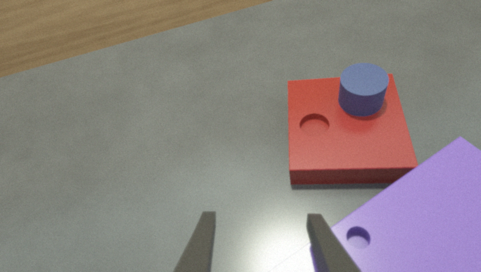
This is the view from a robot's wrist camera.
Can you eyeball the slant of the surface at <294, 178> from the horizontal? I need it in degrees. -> 90
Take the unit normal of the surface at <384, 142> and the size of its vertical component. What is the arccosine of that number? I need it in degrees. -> 0
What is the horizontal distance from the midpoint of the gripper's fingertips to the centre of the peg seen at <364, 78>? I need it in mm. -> 127
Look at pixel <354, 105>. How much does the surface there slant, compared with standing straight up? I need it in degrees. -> 0
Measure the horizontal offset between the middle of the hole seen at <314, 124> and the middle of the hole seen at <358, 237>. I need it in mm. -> 92
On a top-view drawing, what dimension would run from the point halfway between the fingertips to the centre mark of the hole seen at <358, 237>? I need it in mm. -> 41
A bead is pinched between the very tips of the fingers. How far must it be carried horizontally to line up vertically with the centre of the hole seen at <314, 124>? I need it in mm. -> 95
